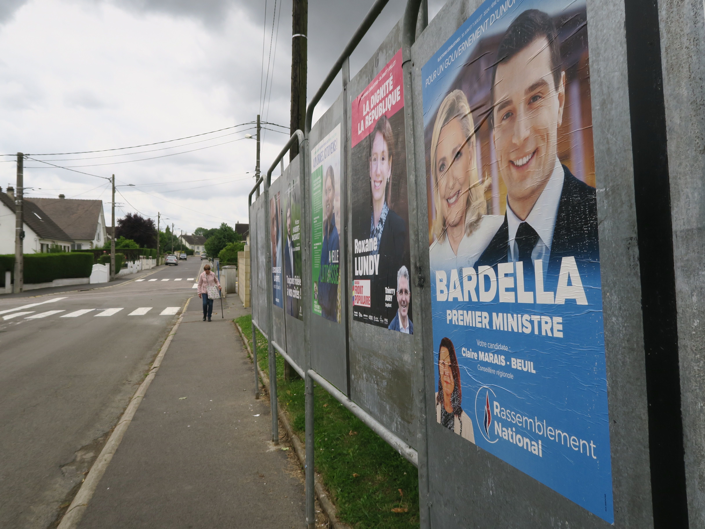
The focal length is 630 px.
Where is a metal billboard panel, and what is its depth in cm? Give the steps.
Location: (370, 325)
Endpoints: (384, 39), (391, 431)
Size in the image = sqrt((391 - 384)^2 + (431 - 39)^2) = 392 px
Real size ≈ 188.9 cm
Distance from the camera = focal length * real size / size in the image = 630 * 188.9 / 392 = 303.6 cm
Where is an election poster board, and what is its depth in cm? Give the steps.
Location: (380, 204)
Endpoints: (382, 68), (382, 326)
Size in the image = 326 - 68 = 258 px
Real size ≈ 122.9 cm
Distance from the camera = focal length * real size / size in the image = 630 * 122.9 / 258 = 300.1 cm
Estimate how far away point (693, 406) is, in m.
1.621
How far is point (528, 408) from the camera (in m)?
2.016
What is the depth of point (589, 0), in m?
1.763
